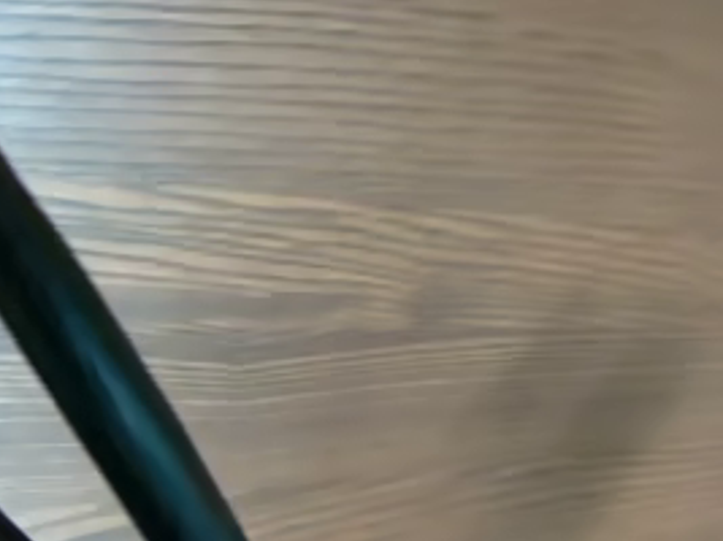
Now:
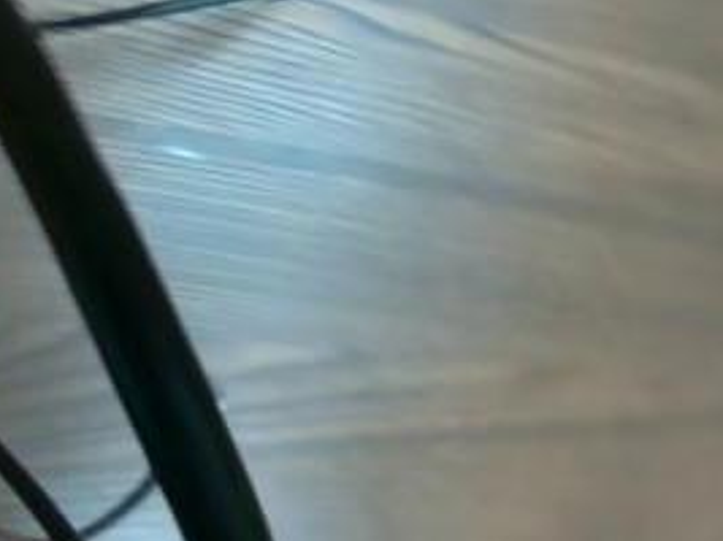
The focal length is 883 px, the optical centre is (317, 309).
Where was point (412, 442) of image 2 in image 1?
out of view
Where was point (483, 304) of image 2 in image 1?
out of view
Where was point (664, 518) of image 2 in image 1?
out of view
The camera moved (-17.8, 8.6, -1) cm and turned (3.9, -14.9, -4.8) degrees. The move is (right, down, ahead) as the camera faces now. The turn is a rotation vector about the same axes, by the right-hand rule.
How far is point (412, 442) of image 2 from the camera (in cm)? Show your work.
Match in image 1: out of view, so can't triangulate
Estimated depth ~ 43.9 cm
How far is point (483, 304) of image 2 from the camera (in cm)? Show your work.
Match in image 1: out of view, so can't triangulate
Estimated depth ~ 43.9 cm
